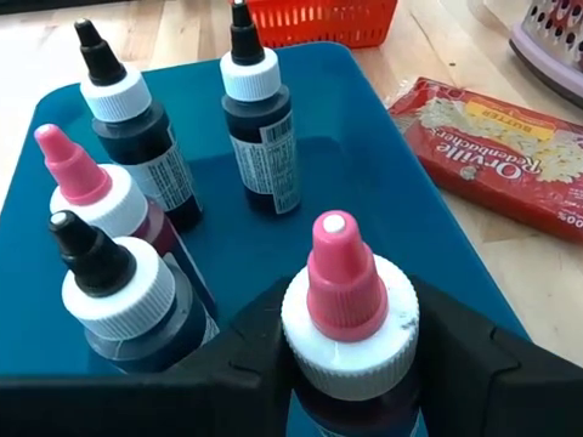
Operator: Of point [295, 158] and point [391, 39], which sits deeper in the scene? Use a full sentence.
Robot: Given point [295, 158] and point [391, 39], the farther one from the lens is point [391, 39].
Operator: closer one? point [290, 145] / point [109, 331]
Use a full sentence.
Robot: Looking at point [290, 145] and point [109, 331], the camera sits closer to point [109, 331].
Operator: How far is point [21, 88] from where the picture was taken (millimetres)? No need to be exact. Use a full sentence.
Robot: Point [21, 88] appears at a camera distance of 373 mm.
